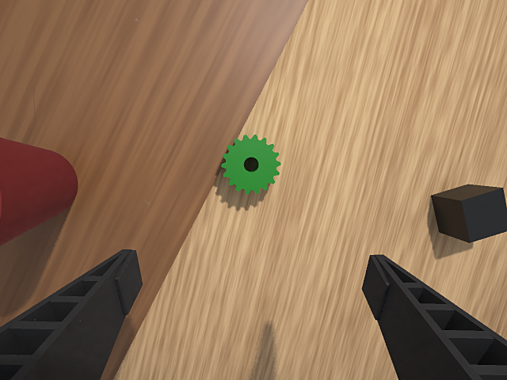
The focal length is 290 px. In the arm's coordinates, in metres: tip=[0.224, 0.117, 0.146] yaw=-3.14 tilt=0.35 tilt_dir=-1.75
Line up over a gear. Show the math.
Gear: pixel (262, 169)
Going straight down, the gripper lands at: (244, 216)
Error right in the image ≈ 0.011 m
Error up in the image ≈ 0.035 m
Image right, in the arm's axes = (cos(yaw), sin(yaw)) = (cos(-3.14), sin(-3.14)) = (-1.000, -0.002)
Image up, in the arm's axes = (-sin(yaw), cos(yaw)) = (0.002, -1.000)
Move = error right × image right + error up × image up = 0.011 × (-1.000, -0.002) + 0.035 × (0.002, -1.000) = (-0.011, -0.035) m
New position = tip + move = (0.224, 0.117) + (-0.011, -0.035) = (0.213, 0.082) m
Distance to move = √((-0.011)² + (-0.035)²) = 0.037 m
Lined up already (within 0.02 m)? 0.037 ≥ 0.02, so no
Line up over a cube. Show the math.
Cube: pixel (470, 212)
Going straight down, the gripper lands at: (244, 216)
Error right in the image ≈ 0.149 m
Error up in the image ≈ 0.010 m
Image right, in the arm's axes = (cos(yaw), sin(yaw)) = (cos(-3.14), sin(-3.14)) = (-1.000, -0.002)
Image up, in the arm's axes = (-sin(yaw), cos(yaw)) = (0.002, -1.000)
Move = error right × image right + error up × image up = 0.149 × (-1.000, -0.002) + 0.010 × (0.002, -1.000) = (-0.149, -0.010) m
New position = tip + move = (0.224, 0.117) + (-0.149, -0.010) = (0.075, 0.107) m
Distance to move = √((-0.149)² + (-0.010)²) = 0.149 m
Lined up already (within 0.02 m)? 0.149 ≥ 0.02, so no
